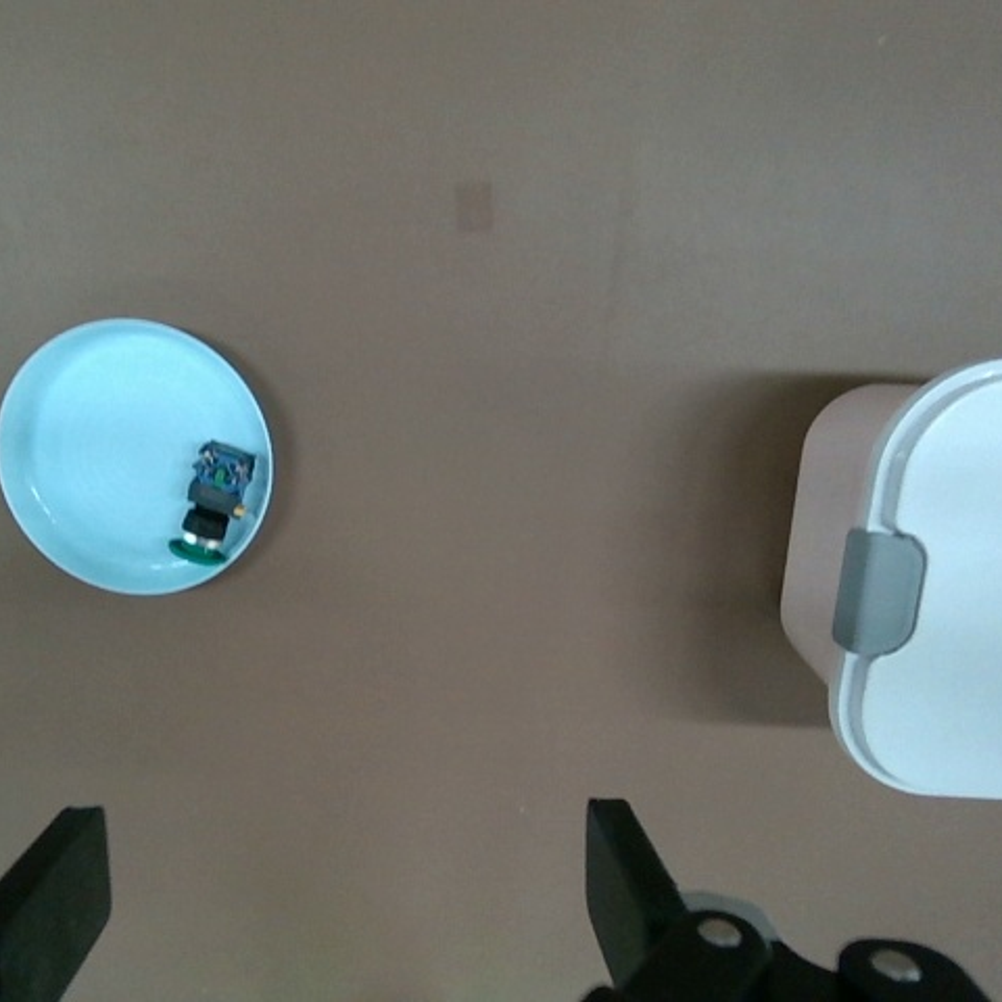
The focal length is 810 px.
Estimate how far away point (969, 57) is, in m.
0.494
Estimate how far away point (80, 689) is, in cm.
59.6
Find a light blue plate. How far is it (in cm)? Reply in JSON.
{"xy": [107, 416], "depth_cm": 54.5}
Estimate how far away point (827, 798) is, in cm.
60.8
